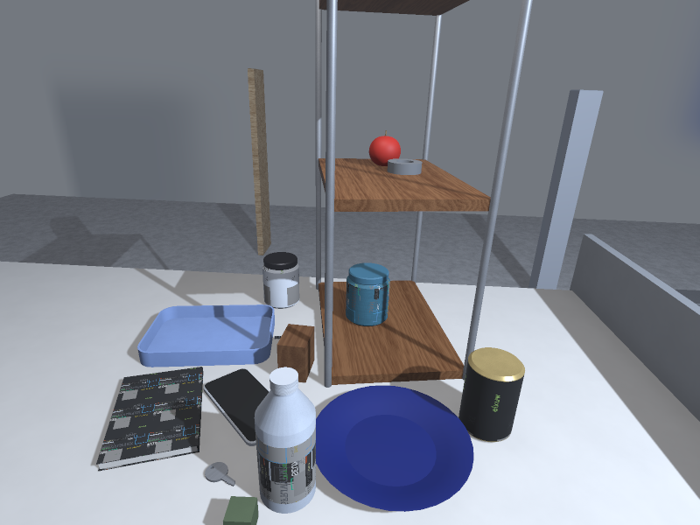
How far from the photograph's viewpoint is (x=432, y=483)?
508 mm

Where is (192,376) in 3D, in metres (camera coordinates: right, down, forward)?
(-0.252, 0.182, 0.675)

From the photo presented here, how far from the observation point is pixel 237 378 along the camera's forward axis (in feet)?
2.23

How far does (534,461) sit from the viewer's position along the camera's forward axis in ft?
1.82

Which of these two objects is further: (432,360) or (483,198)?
(432,360)

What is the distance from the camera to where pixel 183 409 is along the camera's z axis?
0.61 metres

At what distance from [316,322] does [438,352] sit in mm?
257

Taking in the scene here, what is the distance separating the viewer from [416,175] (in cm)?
74.6

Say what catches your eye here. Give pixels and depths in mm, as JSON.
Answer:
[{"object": "can", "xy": [491, 394], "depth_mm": 550}, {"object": "tray", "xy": [208, 335], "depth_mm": 804}, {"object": "block", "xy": [297, 349], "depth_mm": 666}]

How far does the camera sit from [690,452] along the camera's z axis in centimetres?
57.6

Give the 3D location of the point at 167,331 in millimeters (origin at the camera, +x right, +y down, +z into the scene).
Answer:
(-351, 132, 814)

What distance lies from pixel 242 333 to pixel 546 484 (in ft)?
1.81

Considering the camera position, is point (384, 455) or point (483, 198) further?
point (483, 198)

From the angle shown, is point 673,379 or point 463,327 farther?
point 463,327

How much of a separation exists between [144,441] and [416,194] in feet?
1.62

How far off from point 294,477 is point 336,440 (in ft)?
0.38

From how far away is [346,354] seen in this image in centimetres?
73.5

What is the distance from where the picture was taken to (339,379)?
0.68 meters
